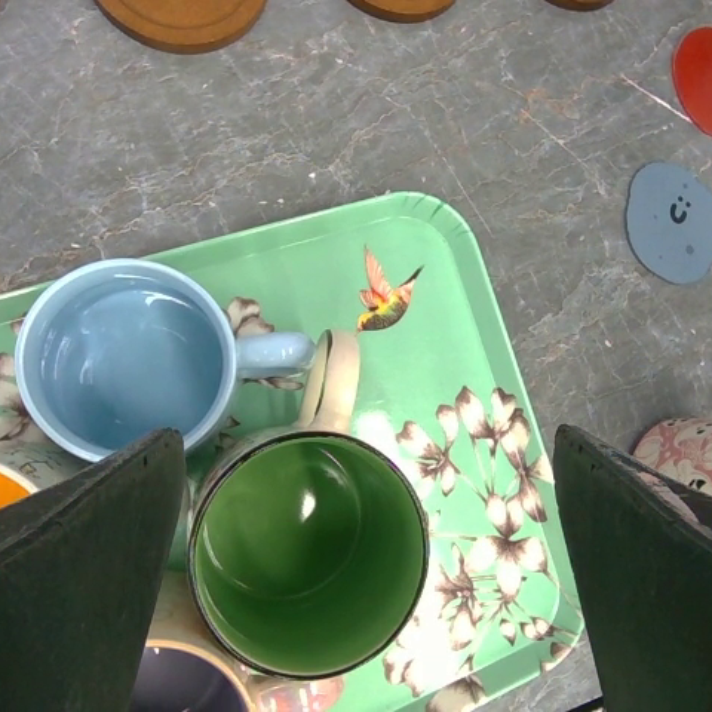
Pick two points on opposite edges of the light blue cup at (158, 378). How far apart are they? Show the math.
Actual size ~ 9.3 cm
Endpoints: (29, 314), (228, 414)
Size in the image = sqrt((228 - 29)**2 + (414 - 314)**2) = 223 px
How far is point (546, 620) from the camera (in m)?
0.409
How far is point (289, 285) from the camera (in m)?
0.384
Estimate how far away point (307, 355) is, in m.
0.309
